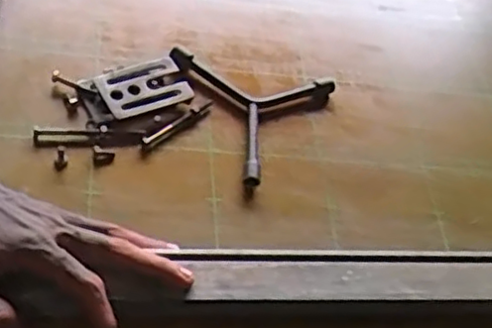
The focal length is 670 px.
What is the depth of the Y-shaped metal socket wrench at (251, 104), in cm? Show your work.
Edge pixels: (169, 52), (336, 88)
Physical size parallel to the image plane ≈ 16.1 cm
Size in pixels = √((336 − 169)² + (88 − 52)²) = 171 px
Depth = focal length × physical size / size in pixels = 670 × 16.1 / 171 = 63.1 cm
